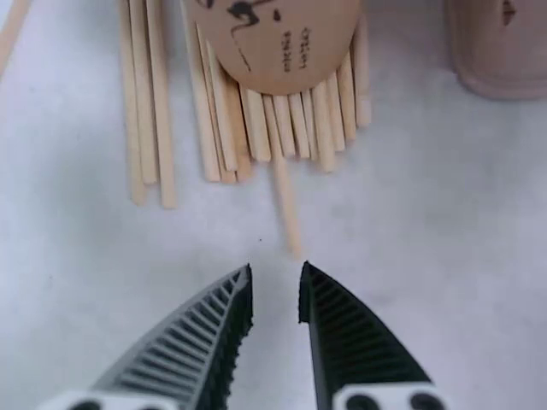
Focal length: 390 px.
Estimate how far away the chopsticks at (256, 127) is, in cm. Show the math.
Physical size: about 3.1 cm
Opposite edges: (250, 90), (262, 161)
Size in the image = sqrt((262 - 250)^2 + (161 - 90)^2) = 72 px
Depth = focal length * physical size / size in the image = 390 * 3.1 / 72 = 16.8 cm
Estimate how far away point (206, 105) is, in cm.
17.8
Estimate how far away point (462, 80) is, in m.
0.173
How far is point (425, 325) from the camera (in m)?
0.182
